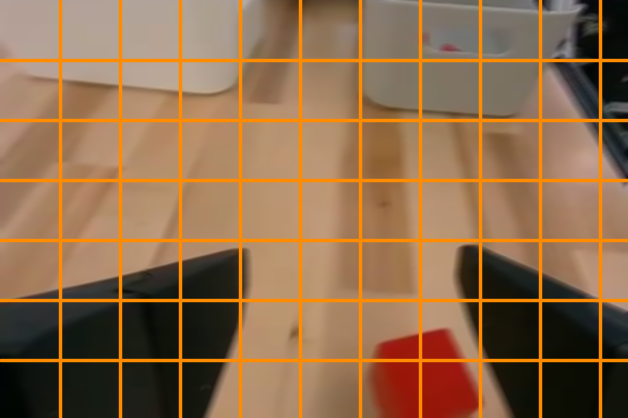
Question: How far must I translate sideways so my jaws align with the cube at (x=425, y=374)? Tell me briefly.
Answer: 2.9cm to the right, roughly.

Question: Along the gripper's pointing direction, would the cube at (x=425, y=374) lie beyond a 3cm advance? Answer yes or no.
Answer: no

